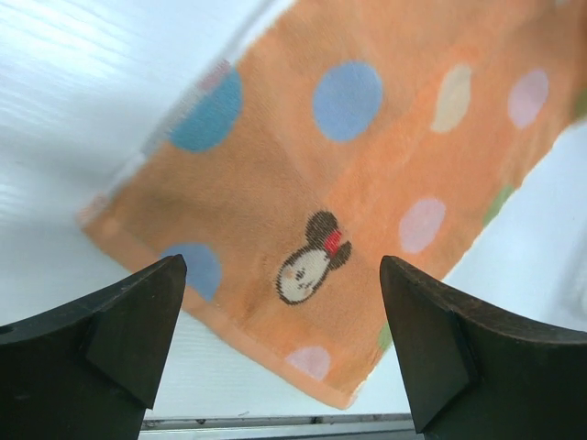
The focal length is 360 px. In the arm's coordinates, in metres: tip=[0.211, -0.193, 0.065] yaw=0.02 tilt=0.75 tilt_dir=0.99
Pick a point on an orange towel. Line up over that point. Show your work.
Orange towel: pixel (373, 130)
Where the gripper would land: (235, 227)
Gap right in the image ~ 0.093 m
Gap up in the image ~ 0.050 m
Image right, in the arm's axes = (cos(yaw), sin(yaw)) = (cos(0.02), sin(0.02)) = (1.000, 0.020)
Image up, in the arm's axes = (-sin(yaw), cos(yaw)) = (-0.020, 1.000)
Move = gap right * image right + gap up * image up = 0.093 * (1.000, 0.020) + 0.050 * (-0.020, 1.000) = (0.092, 0.052) m
Target = tip + move = (0.211, -0.193) + (0.092, 0.052) = (0.303, -0.141) m
Distance to move = sqrt(0.092**2 + 0.052**2) = 0.106 m
Already lined up (within 0.02 m)? 0.106 >= 0.02, so no
